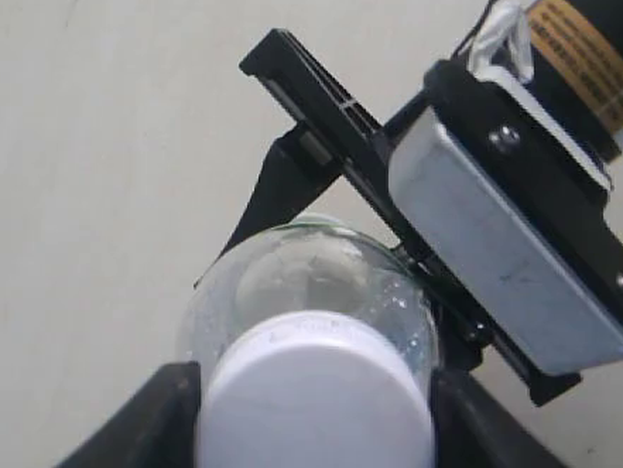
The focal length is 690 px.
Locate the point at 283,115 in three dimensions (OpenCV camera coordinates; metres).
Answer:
(-0.015, -0.063, 0.366)

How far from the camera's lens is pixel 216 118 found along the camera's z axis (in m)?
0.374

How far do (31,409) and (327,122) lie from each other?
0.753 feet

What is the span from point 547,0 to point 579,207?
0.085 meters

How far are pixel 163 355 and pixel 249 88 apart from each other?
0.147m

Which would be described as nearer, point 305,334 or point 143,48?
point 305,334

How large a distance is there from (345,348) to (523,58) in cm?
13.3

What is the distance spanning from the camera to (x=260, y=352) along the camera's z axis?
3.96 inches

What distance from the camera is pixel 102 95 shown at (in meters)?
0.388

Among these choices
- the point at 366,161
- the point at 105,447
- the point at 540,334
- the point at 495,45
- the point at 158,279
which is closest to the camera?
the point at 105,447

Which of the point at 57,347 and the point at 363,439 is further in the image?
the point at 57,347

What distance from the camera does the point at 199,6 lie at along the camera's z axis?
38.9cm

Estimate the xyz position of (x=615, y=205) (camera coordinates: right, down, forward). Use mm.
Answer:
(143, -13, 329)

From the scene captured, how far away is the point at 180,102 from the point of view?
379 mm

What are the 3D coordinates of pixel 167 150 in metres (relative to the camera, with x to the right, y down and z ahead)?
(-0.078, -0.045, 0.375)

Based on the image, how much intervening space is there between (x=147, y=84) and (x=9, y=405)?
0.184 metres

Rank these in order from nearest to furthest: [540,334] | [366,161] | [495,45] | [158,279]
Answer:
[540,334] < [495,45] < [366,161] < [158,279]

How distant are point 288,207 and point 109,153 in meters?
0.172

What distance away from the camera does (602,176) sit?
194mm

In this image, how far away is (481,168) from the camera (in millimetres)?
161

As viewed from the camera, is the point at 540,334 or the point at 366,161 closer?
the point at 540,334

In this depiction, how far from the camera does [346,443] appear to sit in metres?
0.090

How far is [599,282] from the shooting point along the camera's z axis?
16.0 centimetres
